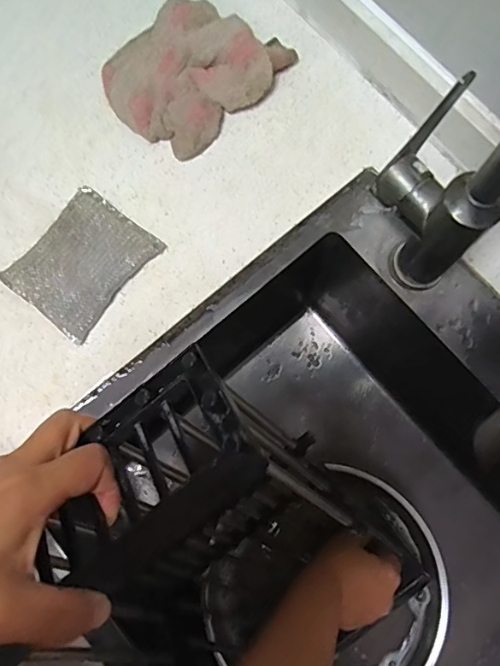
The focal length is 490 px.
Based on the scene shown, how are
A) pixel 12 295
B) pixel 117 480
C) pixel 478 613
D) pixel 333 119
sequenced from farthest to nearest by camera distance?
pixel 478 613 → pixel 333 119 → pixel 12 295 → pixel 117 480

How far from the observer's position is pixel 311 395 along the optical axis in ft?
2.039

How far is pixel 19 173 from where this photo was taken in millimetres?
435

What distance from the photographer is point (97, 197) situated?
43.1 centimetres

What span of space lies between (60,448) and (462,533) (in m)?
0.548

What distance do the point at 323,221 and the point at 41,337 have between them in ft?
0.863

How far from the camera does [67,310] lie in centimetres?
41.0

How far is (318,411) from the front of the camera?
2.027 ft

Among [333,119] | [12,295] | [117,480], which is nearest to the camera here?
[117,480]

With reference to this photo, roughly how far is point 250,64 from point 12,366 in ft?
1.087

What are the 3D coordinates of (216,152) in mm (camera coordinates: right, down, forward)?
(-30, -164, 450)

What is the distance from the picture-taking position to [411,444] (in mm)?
601

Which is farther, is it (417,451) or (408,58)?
(417,451)

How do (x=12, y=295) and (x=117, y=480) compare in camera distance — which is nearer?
(x=117, y=480)

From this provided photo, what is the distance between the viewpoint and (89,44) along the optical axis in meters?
0.468

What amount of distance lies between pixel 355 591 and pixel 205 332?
257 mm

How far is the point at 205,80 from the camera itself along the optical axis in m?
0.444

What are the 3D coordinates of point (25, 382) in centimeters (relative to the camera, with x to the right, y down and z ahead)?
(-18.7, 4.1, 41.0)

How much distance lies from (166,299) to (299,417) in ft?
0.889

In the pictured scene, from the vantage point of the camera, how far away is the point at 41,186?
0.436m

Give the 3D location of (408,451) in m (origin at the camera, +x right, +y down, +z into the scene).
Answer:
(0.193, 0.145, 0.600)

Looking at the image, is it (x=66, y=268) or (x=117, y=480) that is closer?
(x=117, y=480)

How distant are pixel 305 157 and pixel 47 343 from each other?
0.925ft
